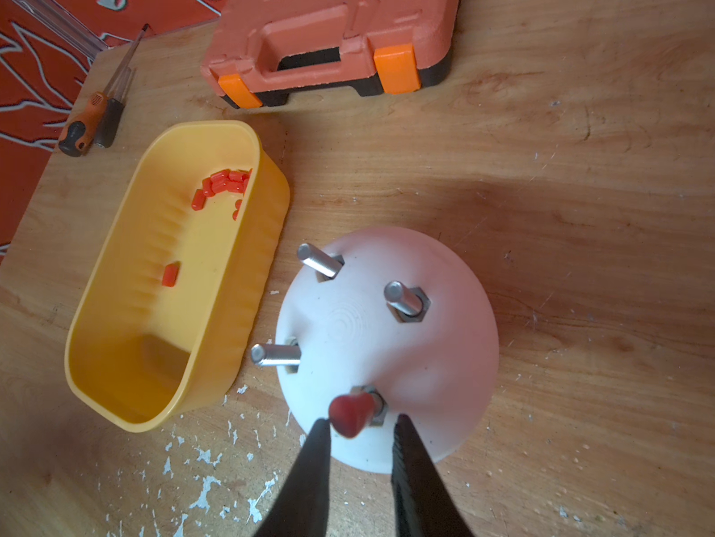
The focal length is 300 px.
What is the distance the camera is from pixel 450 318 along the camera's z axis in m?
0.120

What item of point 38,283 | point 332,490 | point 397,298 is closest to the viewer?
point 397,298

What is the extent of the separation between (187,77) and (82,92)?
0.313 metres

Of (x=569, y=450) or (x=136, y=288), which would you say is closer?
(x=569, y=450)

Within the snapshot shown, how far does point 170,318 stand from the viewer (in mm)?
330

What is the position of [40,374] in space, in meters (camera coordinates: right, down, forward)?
(-0.412, 0.129, 0.402)

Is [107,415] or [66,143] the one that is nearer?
[107,415]

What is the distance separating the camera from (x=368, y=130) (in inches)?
11.53

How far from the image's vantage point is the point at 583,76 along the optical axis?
225 millimetres

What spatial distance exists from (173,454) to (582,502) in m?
0.323

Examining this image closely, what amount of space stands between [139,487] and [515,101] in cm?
46.7

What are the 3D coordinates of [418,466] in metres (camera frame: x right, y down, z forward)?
(0.015, 0.044, 0.073)

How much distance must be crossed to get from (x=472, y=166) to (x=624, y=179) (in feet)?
0.327

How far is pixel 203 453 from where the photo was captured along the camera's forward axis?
27.4 centimetres

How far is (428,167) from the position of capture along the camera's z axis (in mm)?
257

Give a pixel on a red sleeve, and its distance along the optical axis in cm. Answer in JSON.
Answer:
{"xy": [351, 412], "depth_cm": 8.5}

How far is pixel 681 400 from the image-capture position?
0.163 m

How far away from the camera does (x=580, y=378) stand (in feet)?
0.598
